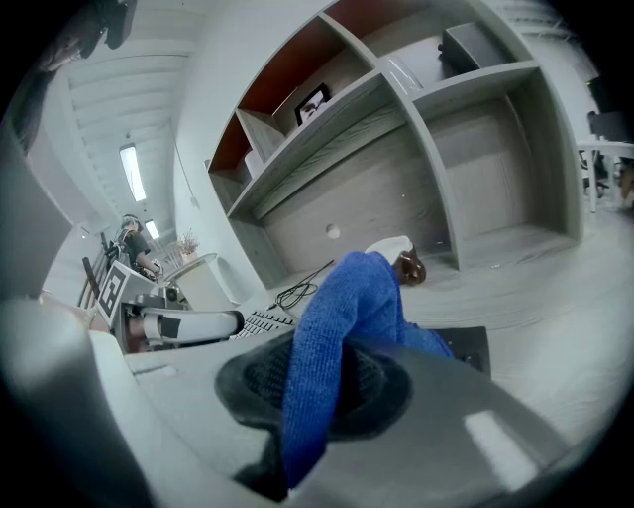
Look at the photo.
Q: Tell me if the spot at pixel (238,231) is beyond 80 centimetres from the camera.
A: nope
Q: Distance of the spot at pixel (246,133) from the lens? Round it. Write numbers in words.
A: thirty centimetres
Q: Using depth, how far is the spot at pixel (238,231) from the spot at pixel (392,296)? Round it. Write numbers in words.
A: fifty-nine centimetres
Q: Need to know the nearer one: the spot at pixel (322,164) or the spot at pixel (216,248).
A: the spot at pixel (322,164)
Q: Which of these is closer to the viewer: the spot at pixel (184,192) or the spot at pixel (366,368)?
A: the spot at pixel (366,368)
